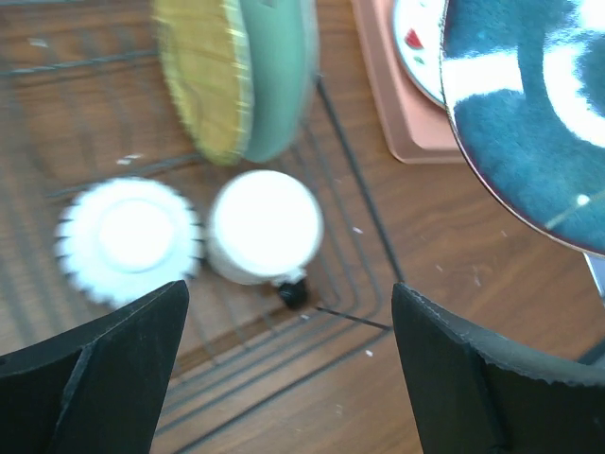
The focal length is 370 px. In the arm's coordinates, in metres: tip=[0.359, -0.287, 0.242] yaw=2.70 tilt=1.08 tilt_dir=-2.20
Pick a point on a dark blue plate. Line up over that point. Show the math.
Dark blue plate: pixel (524, 61)
Going straight down, the gripper lands at: (216, 300)
Gap right in the image ≈ 0.108 m
Gap up in the image ≈ 0.109 m
Image right, in the arm's axes = (cos(yaw), sin(yaw)) = (cos(2.70), sin(2.70)) = (-0.904, 0.427)
Image up, in the arm's axes = (-sin(yaw), cos(yaw)) = (-0.427, -0.904)
Move = gap right · image right + gap up · image up = 0.108 · (-0.904, 0.427) + 0.109 · (-0.427, -0.904) = (-0.144, -0.052) m
New position = tip + move = (0.359, -0.287) + (-0.144, -0.052) = (0.215, -0.339) m
Distance to move = √((-0.144)² + (-0.052)²) = 0.153 m
Lined up to begin with (within 0.02 m)? 0.153 ≥ 0.02, so no
